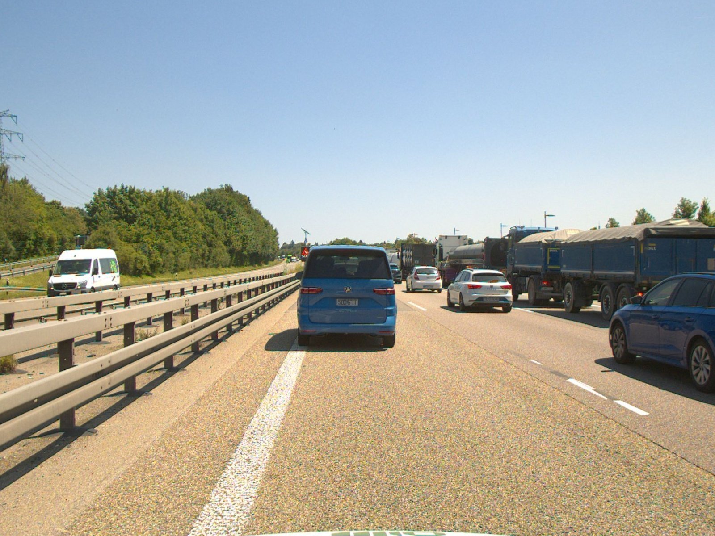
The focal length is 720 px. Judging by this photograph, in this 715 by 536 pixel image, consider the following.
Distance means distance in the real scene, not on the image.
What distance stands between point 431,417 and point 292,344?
6.91m

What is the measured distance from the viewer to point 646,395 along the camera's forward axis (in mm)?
8755

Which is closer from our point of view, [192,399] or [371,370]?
[192,399]

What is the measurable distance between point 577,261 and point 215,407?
62.3 ft

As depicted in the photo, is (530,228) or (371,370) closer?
(371,370)

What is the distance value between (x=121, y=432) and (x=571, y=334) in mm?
12162

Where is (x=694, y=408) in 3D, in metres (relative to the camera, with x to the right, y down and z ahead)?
(3.73, 1.49, 8.05)

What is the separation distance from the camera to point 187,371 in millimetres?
10328

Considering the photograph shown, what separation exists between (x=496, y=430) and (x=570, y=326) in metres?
13.1

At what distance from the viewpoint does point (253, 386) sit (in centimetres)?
916

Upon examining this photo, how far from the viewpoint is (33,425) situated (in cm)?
484

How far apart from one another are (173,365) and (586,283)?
1792cm

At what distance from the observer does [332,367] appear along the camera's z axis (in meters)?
10.9

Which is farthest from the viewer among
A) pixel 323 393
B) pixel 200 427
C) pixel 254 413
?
pixel 323 393

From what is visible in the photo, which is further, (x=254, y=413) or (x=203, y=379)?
(x=203, y=379)

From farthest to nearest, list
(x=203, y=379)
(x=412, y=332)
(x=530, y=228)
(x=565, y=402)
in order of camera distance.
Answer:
(x=530, y=228)
(x=412, y=332)
(x=203, y=379)
(x=565, y=402)

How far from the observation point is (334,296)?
12948mm

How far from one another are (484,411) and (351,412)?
1.44 metres

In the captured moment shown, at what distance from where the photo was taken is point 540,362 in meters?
11.8

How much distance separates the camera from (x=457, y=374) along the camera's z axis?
10.4m

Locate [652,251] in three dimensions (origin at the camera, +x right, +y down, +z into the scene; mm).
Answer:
(7928, -416, 19460)

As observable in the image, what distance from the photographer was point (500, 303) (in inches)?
948

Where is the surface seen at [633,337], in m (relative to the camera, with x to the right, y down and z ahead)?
(4.31, 1.04, 11.31)
